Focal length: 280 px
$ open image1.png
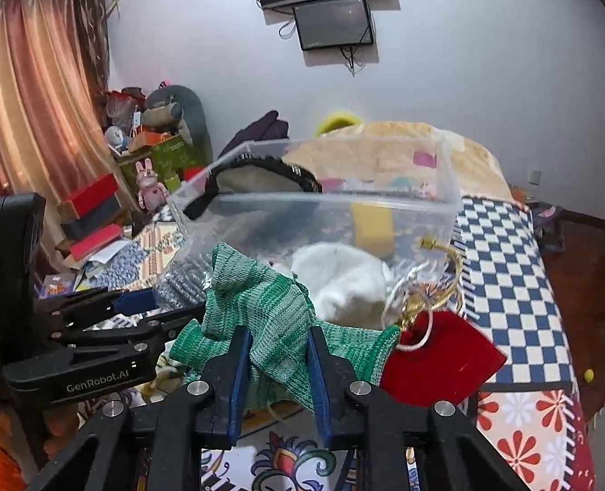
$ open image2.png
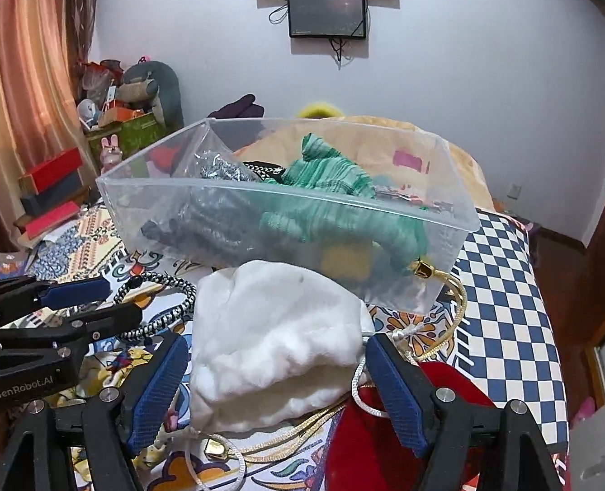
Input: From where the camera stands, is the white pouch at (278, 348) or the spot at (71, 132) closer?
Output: white pouch at (278, 348)
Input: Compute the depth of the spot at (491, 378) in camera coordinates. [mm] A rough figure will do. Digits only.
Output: 125
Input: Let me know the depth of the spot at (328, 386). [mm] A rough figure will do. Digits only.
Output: 105
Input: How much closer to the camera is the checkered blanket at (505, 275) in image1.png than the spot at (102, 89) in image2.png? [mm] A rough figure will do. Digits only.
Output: 1121
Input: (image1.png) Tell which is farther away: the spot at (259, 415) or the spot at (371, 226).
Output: spot at (371, 226)
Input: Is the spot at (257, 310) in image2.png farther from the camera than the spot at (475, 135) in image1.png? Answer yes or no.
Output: No.
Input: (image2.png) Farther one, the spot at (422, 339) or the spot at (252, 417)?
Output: spot at (422, 339)
